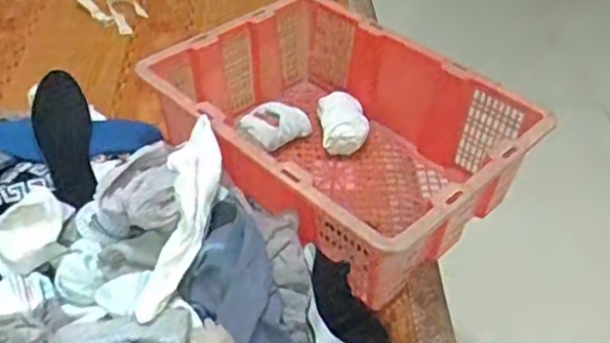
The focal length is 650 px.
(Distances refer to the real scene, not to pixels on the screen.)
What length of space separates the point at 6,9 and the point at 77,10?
12.6 centimetres

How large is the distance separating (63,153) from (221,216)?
0.320 m

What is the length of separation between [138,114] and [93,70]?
14.5 cm

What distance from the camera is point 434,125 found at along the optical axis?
0.966 metres

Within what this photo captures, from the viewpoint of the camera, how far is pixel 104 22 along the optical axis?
1.220 meters

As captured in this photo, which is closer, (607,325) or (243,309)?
(243,309)

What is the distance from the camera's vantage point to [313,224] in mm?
781

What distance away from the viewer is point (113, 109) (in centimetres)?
105.6

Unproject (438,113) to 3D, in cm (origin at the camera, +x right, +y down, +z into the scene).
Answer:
(19.5, -8.5, 95.0)

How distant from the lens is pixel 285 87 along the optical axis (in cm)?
110.9

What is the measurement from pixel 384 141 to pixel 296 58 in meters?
0.206

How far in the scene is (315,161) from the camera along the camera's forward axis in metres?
0.968

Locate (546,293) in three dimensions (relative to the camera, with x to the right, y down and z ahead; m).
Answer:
(0.418, 0.212, 1.129)

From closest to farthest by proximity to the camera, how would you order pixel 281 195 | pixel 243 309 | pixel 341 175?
pixel 243 309 < pixel 281 195 < pixel 341 175

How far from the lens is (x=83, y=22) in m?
1.215

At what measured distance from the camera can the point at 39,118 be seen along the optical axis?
0.894m

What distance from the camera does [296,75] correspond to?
1091 millimetres

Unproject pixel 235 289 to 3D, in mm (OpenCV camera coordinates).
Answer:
(-68, 116, 640)

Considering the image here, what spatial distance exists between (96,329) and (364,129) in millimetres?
502

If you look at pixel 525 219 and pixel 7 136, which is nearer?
pixel 7 136

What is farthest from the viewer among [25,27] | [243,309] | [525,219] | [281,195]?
[25,27]

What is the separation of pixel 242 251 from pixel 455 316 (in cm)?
77.5

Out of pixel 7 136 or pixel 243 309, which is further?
pixel 7 136
